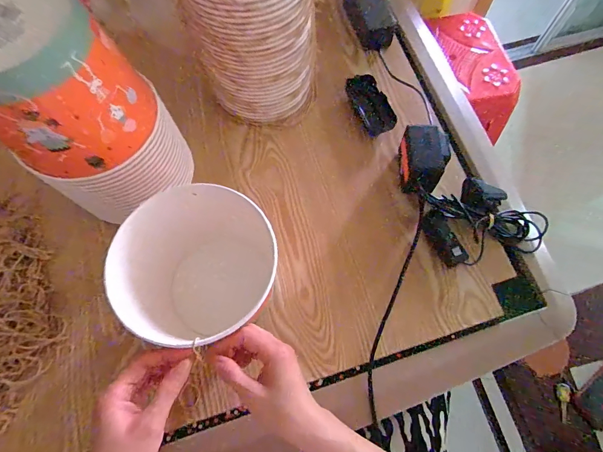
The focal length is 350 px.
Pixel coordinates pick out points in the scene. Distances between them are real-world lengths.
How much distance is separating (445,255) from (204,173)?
0.36 metres

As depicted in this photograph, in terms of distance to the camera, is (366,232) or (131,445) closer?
(131,445)

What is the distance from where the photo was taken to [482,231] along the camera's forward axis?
46.6 centimetres

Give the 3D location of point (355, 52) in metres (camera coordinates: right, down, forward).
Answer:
(0.099, -0.309, 0.617)

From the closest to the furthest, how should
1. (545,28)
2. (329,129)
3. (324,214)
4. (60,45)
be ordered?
(60,45)
(324,214)
(329,129)
(545,28)

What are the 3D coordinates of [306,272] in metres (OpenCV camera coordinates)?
(0.010, 0.064, 0.482)

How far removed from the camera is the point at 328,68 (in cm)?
60.0

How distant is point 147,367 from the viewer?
33.1 cm

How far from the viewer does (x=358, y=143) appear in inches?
21.87

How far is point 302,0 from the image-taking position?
42.0cm

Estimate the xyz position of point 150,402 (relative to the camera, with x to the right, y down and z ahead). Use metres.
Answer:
(-0.128, 0.152, 0.316)

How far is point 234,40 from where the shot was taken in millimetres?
432

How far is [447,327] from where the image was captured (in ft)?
1.46

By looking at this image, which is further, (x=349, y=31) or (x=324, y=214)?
(x=349, y=31)

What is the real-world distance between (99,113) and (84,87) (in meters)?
0.03

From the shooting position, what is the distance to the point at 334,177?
1.762ft

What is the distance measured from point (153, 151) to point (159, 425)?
33.7 centimetres

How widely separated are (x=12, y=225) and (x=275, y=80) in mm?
399

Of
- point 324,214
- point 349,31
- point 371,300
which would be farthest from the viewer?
point 349,31

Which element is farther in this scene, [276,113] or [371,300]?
[276,113]

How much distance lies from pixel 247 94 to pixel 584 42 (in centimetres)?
193.4

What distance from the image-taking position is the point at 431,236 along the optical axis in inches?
18.90

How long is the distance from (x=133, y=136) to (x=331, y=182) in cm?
26.6
